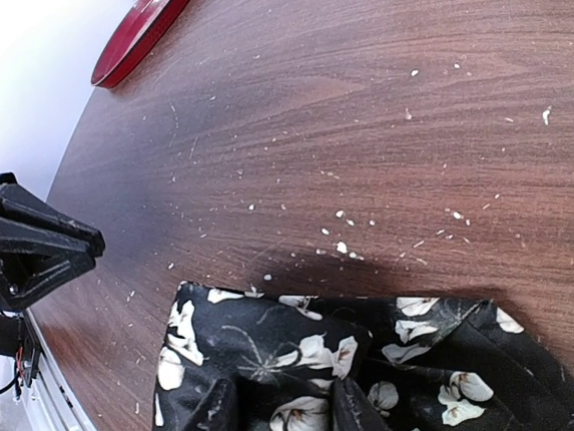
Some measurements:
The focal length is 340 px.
- the point at (445, 354) range from camera (centimeters): 9.3
- lens-to-point at (546, 389) distance (centimeters): 7.2
- more distant: the point at (19, 230) or the point at (94, 204): point at (94, 204)
